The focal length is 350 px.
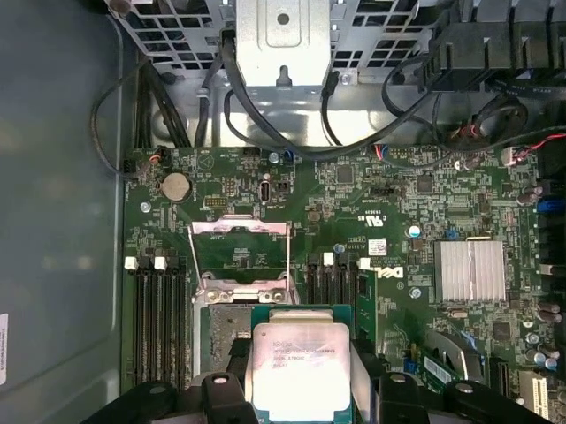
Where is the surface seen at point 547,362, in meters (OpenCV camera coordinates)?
(0.186, 0.102, 0.242)

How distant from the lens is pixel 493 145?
0.252 m

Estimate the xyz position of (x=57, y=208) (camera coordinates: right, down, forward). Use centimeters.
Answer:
(-11.9, -0.4, 18.4)

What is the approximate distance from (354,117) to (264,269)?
136 mm

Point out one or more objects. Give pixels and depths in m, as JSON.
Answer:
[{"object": "cpu cover", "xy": [256, 227], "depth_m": 0.247}, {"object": "motherboard", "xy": [389, 202], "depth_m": 0.255}]

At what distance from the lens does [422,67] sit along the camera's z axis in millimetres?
212

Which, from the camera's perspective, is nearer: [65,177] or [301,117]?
[65,177]

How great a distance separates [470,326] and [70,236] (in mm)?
268

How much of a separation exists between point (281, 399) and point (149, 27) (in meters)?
0.223

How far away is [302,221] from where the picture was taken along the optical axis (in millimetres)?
255

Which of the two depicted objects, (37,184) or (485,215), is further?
(485,215)

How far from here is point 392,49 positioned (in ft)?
0.794

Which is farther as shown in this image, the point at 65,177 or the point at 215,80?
the point at 215,80

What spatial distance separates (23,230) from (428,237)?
0.243 meters

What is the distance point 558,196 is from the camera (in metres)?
0.240

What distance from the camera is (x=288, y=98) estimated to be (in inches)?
10.82

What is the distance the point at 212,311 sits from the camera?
248 millimetres

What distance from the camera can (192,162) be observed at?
259 mm
